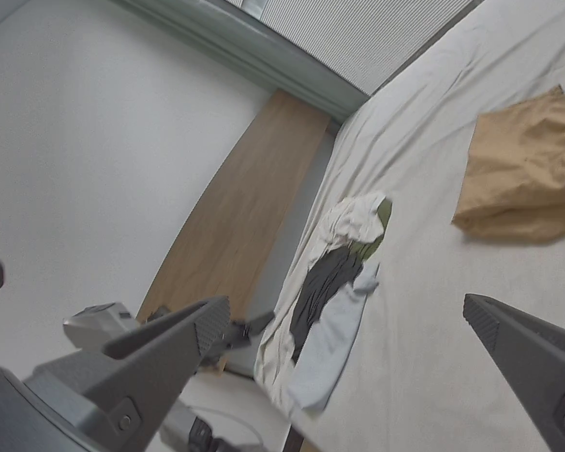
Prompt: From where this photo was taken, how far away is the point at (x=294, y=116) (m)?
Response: approximately 1.400 m

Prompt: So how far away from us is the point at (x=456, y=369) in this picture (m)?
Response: approximately 0.290 m

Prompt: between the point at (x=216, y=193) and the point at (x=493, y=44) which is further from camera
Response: the point at (x=216, y=193)

